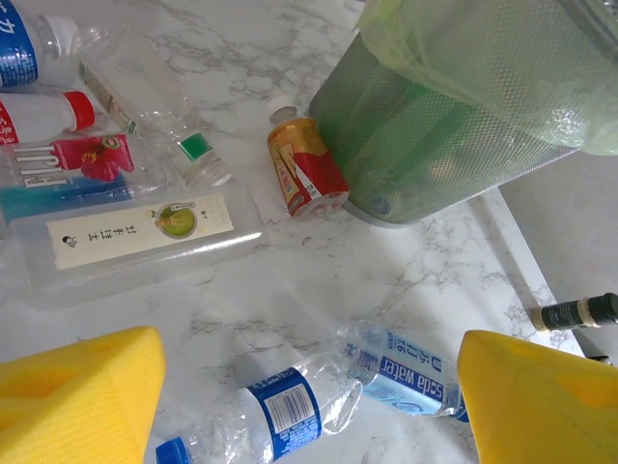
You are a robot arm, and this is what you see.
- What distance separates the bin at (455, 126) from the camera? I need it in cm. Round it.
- 31 cm
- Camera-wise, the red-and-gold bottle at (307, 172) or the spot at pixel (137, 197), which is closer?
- The spot at pixel (137, 197)
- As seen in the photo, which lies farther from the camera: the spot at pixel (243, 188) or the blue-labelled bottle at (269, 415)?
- The spot at pixel (243, 188)
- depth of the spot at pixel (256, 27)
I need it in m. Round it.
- 0.50 m
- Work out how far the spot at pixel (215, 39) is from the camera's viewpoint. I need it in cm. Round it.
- 45 cm
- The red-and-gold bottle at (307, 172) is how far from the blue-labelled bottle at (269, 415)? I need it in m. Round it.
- 0.22 m
